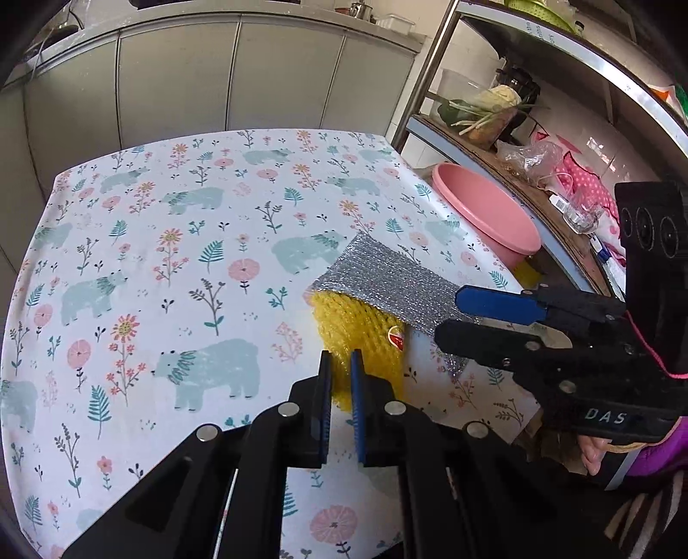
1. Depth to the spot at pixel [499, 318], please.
Its depth is about 145 mm.
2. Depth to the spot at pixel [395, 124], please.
Its depth is about 1067 mm.
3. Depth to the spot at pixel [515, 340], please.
Its depth is about 98 mm.
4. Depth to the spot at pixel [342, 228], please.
Its depth is about 237 mm.
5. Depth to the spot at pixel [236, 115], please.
Its depth is about 733 mm.
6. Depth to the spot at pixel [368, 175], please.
Its depth is about 316 mm.
